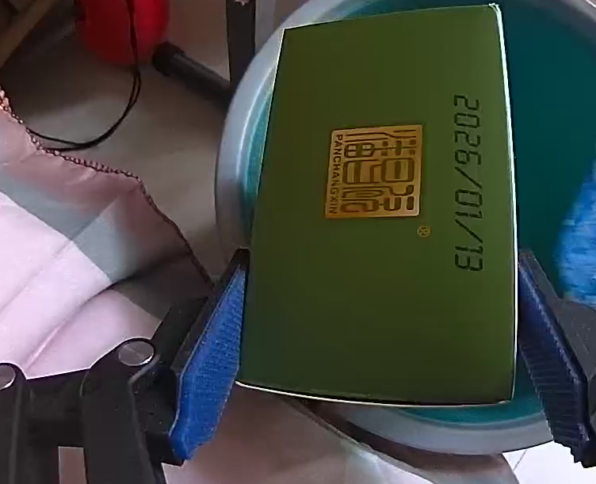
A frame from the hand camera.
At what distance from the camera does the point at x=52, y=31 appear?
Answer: roughly 0.644 m
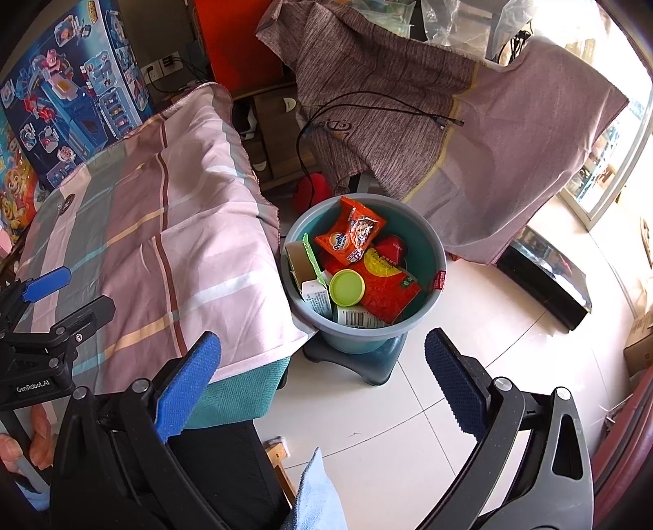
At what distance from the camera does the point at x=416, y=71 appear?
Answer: roughly 0.460 m
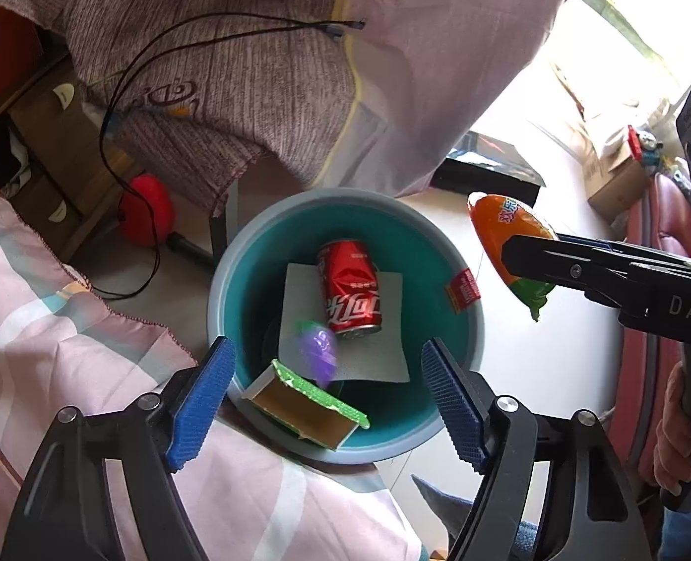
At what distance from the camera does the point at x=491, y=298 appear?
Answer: roughly 0.759 m
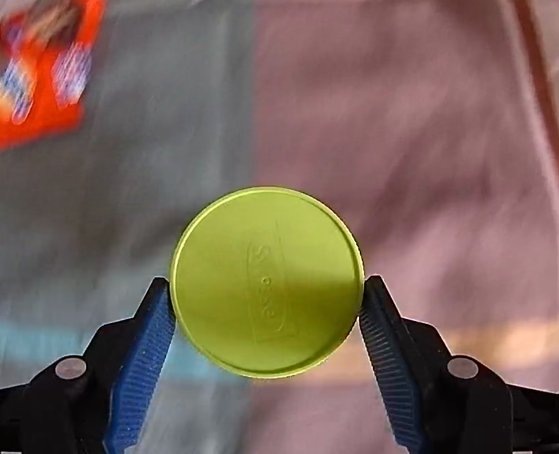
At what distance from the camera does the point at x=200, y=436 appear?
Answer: roughly 0.152 m
